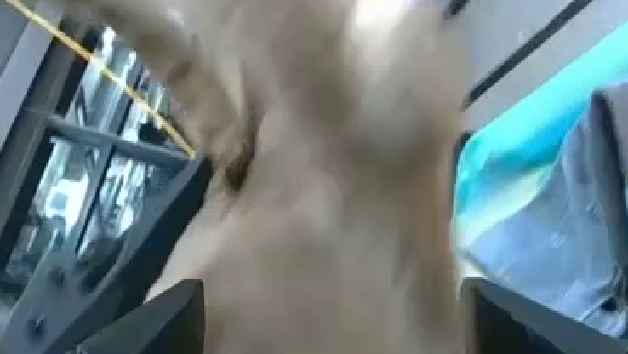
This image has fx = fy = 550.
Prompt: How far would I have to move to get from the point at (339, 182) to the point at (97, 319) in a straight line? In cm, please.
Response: ~8.0 centimetres

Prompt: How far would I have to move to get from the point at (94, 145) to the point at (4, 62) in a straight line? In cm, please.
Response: ~69.2 centimetres

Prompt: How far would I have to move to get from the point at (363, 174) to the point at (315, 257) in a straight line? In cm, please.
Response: ~2.1 centimetres

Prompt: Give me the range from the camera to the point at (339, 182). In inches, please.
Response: The depth is 4.9 inches.

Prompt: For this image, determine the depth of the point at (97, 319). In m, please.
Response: Roughly 0.149 metres from the viewpoint.

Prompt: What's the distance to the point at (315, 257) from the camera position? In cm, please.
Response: 12.4 centimetres, roughly.

